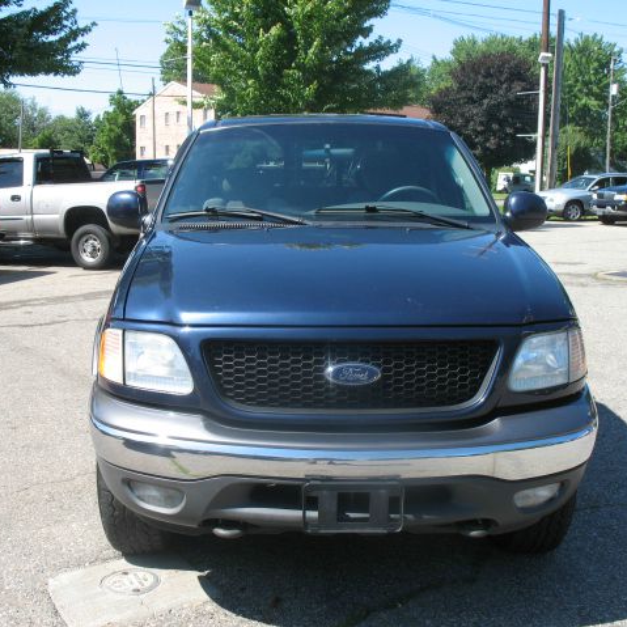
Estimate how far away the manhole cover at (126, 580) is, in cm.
301.4
